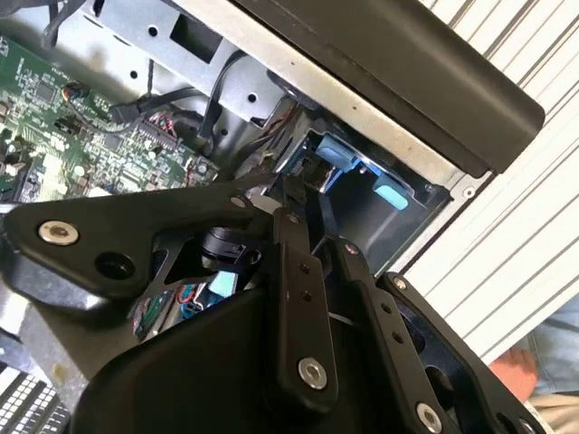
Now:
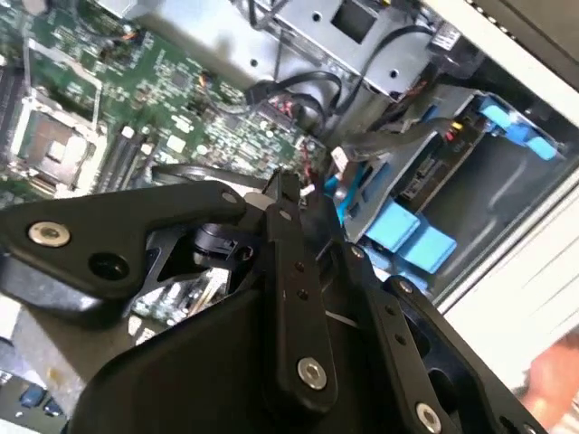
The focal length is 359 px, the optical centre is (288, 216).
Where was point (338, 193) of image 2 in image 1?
hidden
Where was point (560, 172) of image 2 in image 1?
[423, 220]
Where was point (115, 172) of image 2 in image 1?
out of view
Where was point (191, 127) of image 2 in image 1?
[66, 146]
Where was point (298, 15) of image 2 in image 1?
[132, 29]
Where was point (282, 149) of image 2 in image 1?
[172, 171]
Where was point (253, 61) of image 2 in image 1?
[133, 73]
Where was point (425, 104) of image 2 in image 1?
[290, 133]
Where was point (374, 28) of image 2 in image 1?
[221, 47]
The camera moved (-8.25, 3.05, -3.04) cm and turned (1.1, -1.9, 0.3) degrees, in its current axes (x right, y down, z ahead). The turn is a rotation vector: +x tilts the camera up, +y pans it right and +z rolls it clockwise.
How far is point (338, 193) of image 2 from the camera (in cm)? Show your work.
Match in image 1: hidden, so can't triangulate
Depth ≈ 24.5 cm
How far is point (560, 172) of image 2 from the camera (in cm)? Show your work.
Match in image 1: (423, 220)
Lens distortion: small
Corrected for the turn = (423, 220) rotated by (-1.1, 1.9, -0.3) degrees = (437, 226)
Parallax in x = 437 - 560 = -123 px
Pixels from centre = 437 - 288 = 149 px
Depth = (focal length × move right - pixels from centre × move ahead) / parallax = (359 × (-8.25) - 149 × (-3.04)) / (-123) = (-2961.75 - (-452.96)) / (-123) = -2508.79 / (-123) = 20.4 cm
